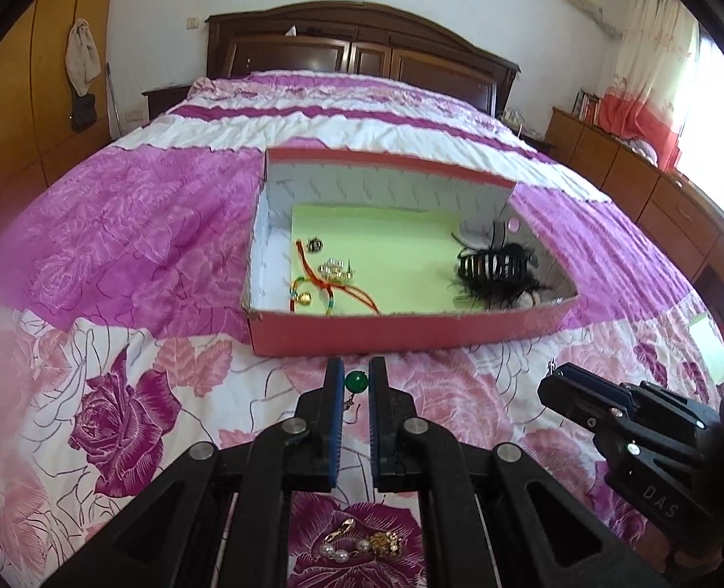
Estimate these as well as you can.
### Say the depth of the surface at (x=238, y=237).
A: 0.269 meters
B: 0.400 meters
A

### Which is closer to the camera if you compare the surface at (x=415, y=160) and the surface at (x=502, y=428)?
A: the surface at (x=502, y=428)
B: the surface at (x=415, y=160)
A

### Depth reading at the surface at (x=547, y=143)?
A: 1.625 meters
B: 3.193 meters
A

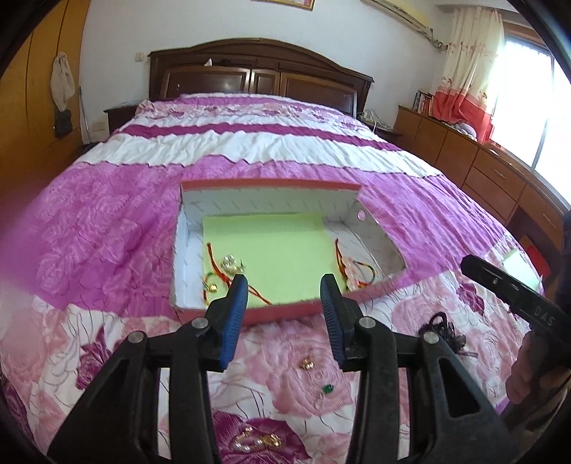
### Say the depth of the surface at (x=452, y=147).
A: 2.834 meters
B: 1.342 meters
B

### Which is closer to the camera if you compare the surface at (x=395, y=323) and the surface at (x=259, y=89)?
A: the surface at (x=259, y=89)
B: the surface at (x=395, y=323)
B

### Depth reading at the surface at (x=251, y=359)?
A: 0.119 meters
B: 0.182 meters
B

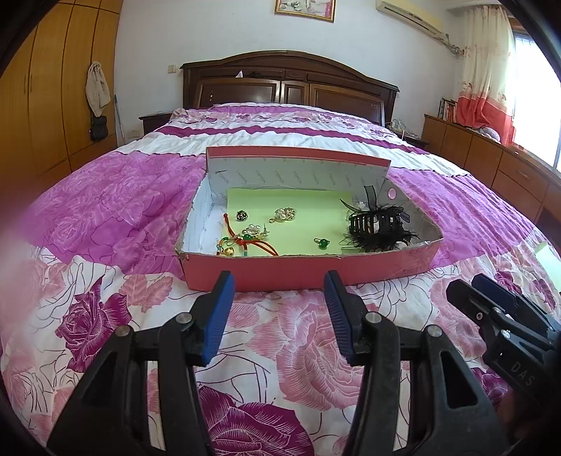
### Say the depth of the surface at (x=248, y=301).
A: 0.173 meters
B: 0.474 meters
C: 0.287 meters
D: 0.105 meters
A

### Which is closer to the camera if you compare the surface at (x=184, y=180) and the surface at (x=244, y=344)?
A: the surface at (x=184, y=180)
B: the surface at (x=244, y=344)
B

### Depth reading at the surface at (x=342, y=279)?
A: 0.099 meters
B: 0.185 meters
B

